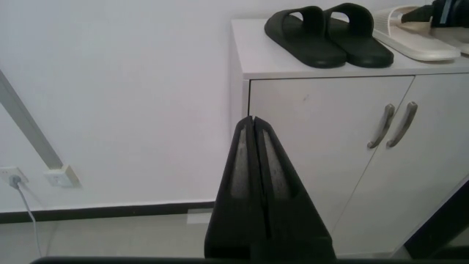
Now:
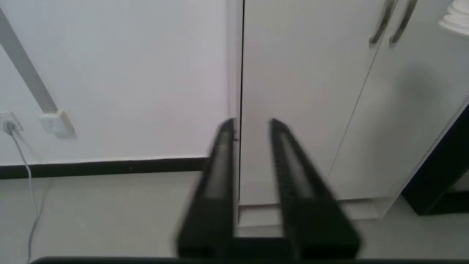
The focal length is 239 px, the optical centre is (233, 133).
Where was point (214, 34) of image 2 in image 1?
[217, 102]
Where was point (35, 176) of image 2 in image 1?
[39, 220]
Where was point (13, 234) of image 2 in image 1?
out of view
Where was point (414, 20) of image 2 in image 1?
[411, 130]
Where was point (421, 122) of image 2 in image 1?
[415, 198]
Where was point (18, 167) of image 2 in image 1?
[21, 213]
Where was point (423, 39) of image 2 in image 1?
[420, 141]
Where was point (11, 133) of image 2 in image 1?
[16, 186]
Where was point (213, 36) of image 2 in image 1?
[216, 103]
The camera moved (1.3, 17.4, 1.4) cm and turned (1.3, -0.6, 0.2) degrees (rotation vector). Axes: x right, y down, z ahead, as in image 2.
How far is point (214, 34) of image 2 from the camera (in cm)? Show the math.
Same point in image 1: (217, 102)
Lens distortion: small
Corrected for the turn = (217, 102) rotated by (-1.3, 0.6, -0.2) degrees = (219, 108)
Disparity in y = 108 - 34 = 74 px
Pixels from centre = 108 - 133 = -25 px
Depth = (focal length * move down - pixels from centre * move ahead) / disparity = (239 * 17.4 - (-25) * 1.4) / 74 = (4158.6 - (-35)) / 74 = 4193.6 / 74 = 56.7 cm
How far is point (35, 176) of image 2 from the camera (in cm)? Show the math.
Same point in image 1: (39, 220)
Lens distortion: small
Corrected for the turn = (39, 220) rotated by (-1.3, 0.6, -0.2) degrees = (42, 226)
Disparity in y = 226 - 176 = 50 px
Pixels from centre = 226 - 133 = 93 px
Depth = (focal length * move down - pixels from centre * move ahead) / disparity = (239 * 17.4 - 93 * 1.4) / 50 = (4158.6 - 130.2) / 50 = 4028.4 / 50 = 80.6 cm
